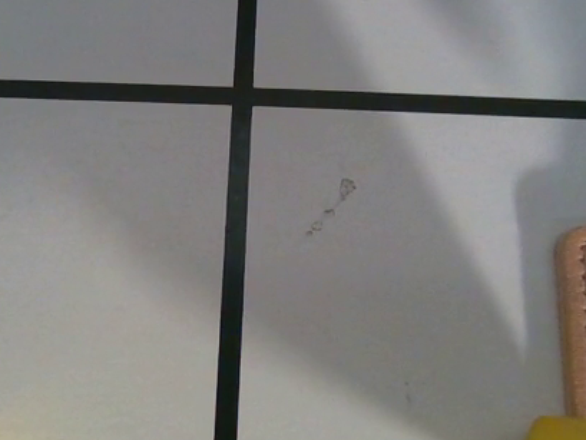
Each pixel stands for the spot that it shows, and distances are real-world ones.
<question>Work out how far point column 353, row 89 is from point column 133, row 111.</question>
<answer>4.3 cm</answer>
<question>Please report the distance between the lens and point column 353, row 89.</question>
<answer>11.3 cm</answer>
<question>Depth reading at point column 403, row 2?</question>
<answer>11.9 cm</answer>
<question>depth from camera for point column 357, row 148</question>
<answer>11.0 cm</answer>
<question>Work out how far point column 255, row 111 is from the camera's viewpoint.</question>
<answer>11.0 cm</answer>
<question>Find the distance between point column 261, row 403 and the camera.</question>
<answer>9.6 cm</answer>
